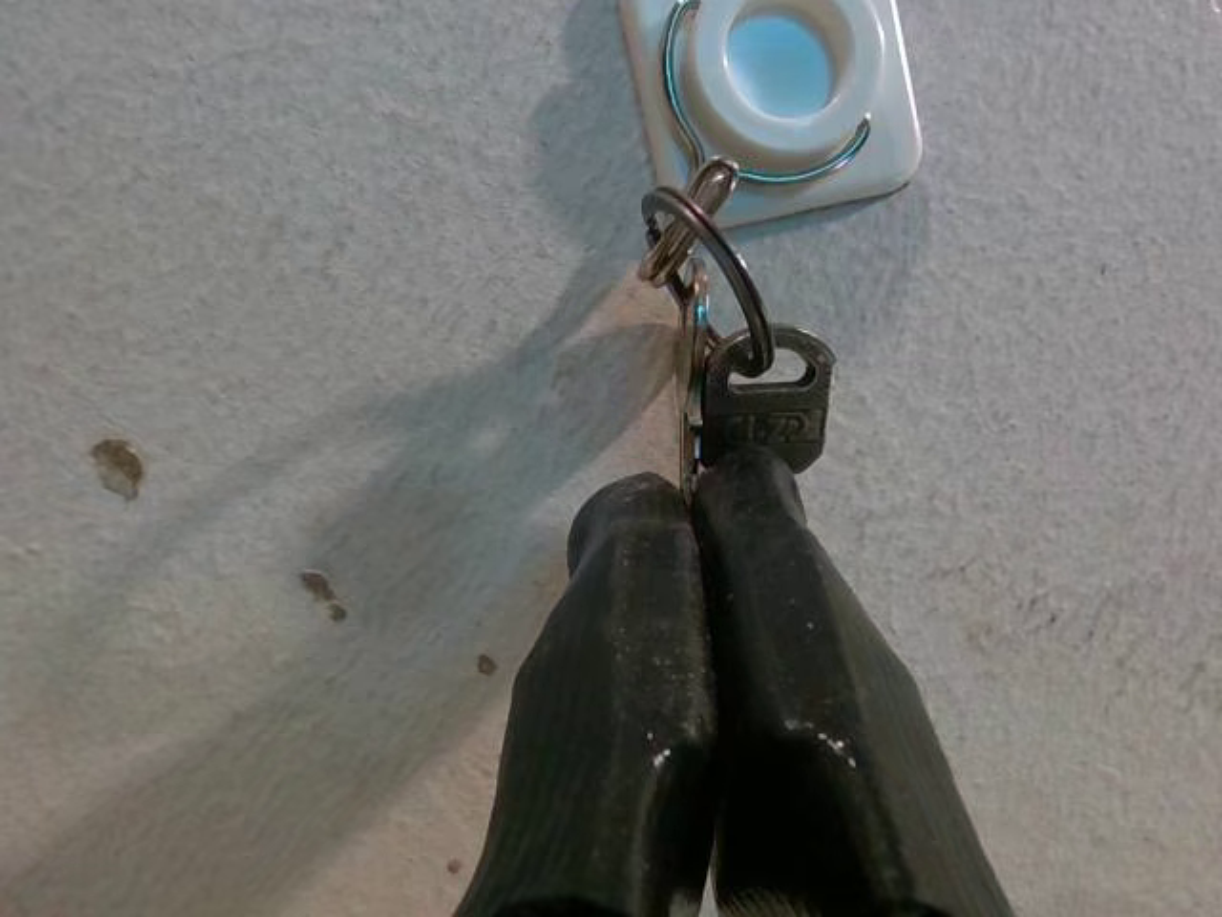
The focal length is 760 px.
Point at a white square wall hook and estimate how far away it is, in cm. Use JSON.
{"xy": [787, 86], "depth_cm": 12.0}
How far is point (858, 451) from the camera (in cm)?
13.0
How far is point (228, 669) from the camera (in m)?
0.130
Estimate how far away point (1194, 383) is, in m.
0.135
